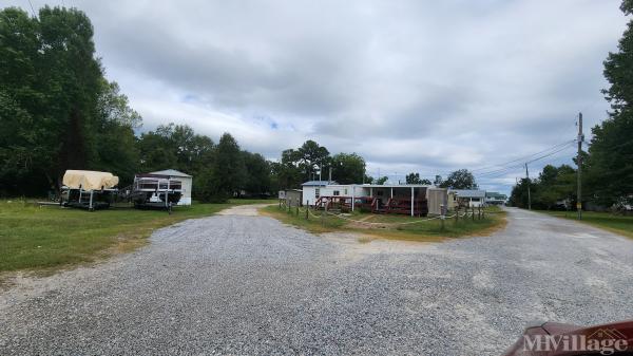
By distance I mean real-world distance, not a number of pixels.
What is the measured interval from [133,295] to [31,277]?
2.23m

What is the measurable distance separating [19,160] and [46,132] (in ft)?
10.8

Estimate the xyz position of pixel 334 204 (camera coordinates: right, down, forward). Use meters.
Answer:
(1.59, 2.27, 28.78)

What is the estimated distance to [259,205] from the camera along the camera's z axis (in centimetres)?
3738

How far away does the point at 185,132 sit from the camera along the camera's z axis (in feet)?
211

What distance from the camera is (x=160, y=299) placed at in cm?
443

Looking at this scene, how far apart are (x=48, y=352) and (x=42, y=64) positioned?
3285cm

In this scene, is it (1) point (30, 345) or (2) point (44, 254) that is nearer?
(1) point (30, 345)

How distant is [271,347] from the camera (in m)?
3.20

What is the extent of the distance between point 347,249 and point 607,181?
32145 mm

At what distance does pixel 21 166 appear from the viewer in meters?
28.0

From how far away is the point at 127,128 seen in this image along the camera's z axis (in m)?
42.3

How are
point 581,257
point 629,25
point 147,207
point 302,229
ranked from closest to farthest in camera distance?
point 581,257, point 302,229, point 147,207, point 629,25

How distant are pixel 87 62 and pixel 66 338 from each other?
34.2m

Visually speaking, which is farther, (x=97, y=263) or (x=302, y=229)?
(x=302, y=229)

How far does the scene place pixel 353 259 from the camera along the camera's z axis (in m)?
7.56

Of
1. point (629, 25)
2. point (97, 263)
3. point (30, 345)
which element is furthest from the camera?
point (629, 25)

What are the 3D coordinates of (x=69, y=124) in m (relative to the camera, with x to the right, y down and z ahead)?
(-20.88, -4.54, 28.17)

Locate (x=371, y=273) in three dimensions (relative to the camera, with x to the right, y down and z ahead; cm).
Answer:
(103, 176, 619)

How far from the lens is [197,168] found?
6044cm

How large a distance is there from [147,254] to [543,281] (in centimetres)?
805

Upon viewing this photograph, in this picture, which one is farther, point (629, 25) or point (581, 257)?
point (629, 25)

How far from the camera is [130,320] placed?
3703mm
